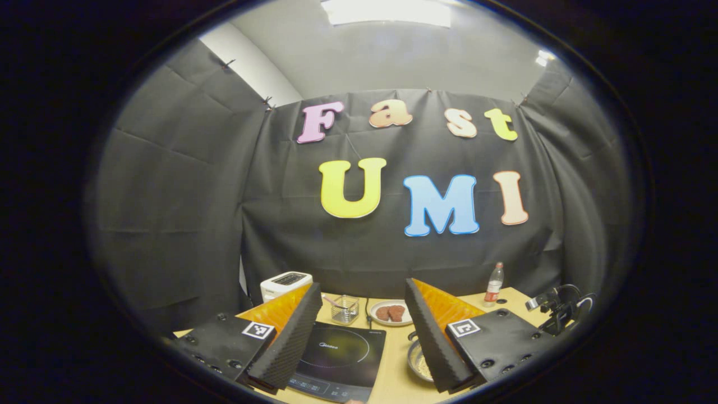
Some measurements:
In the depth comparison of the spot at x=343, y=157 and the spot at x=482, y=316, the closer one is the spot at x=482, y=316.
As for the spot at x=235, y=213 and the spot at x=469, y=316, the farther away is the spot at x=235, y=213.
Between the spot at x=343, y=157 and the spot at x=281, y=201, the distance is 45.6 centimeters.
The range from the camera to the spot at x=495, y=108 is 82.7 centimeters.
